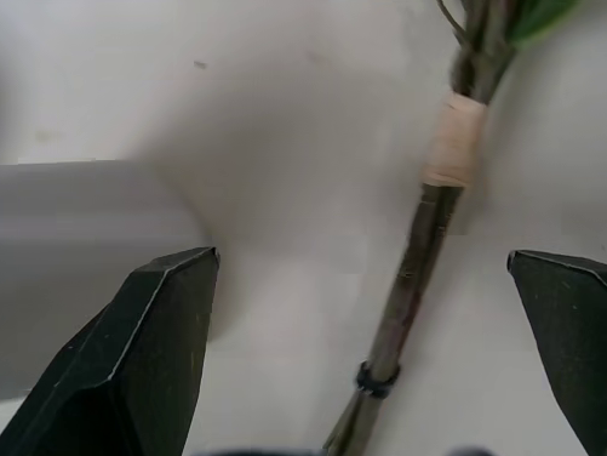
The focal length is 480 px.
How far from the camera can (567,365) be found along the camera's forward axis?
0.081 meters

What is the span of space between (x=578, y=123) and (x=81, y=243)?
13.4cm

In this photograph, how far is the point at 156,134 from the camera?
7.24 inches

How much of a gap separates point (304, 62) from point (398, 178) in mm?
51

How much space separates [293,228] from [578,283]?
0.095m

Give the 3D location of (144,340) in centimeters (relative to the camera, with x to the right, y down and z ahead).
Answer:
(-2.1, 1.5, 6.5)

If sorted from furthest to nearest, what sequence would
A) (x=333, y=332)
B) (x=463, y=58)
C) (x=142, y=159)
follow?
1. (x=142, y=159)
2. (x=333, y=332)
3. (x=463, y=58)

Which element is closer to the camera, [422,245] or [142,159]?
[422,245]

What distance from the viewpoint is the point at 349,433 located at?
0.145m

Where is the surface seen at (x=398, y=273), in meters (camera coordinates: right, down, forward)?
(0.027, 0.013, 0.137)

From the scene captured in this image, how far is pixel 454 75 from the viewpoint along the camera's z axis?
4.82 inches

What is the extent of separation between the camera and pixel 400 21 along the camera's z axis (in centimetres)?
14.0

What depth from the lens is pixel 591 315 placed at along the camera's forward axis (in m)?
0.074

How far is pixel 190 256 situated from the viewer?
92mm

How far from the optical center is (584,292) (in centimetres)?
7.6

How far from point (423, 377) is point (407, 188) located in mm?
54

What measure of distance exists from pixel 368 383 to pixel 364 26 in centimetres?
10.8

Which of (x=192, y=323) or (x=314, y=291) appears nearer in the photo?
(x=192, y=323)

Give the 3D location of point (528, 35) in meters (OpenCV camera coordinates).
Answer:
(0.055, -0.047, 0.112)

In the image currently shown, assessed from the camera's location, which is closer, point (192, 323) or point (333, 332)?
point (192, 323)

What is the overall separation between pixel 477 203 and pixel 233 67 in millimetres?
97

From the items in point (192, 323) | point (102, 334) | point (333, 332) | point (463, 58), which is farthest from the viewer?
point (333, 332)

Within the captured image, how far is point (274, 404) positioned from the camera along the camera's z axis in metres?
0.159
